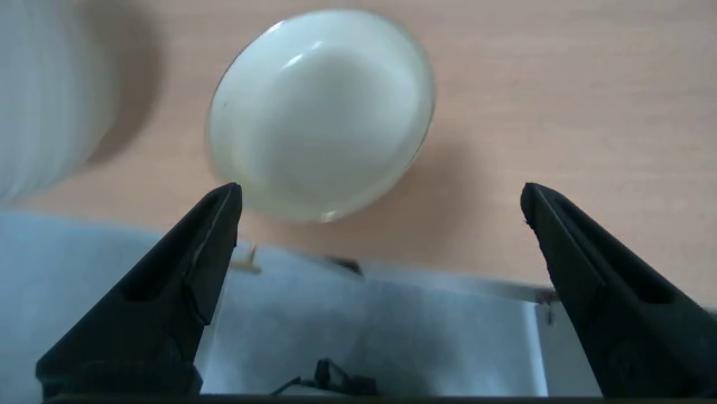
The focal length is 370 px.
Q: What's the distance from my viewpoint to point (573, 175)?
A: Maybe 22.7 centimeters.
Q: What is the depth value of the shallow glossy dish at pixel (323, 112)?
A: That's 27.2 centimeters.
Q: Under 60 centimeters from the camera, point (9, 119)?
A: Yes.
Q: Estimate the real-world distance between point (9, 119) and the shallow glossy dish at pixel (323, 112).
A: The distance is about 23.5 centimeters.
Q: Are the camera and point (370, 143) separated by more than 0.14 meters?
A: Yes.
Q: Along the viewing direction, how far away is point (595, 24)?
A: 26.3 centimeters or so.
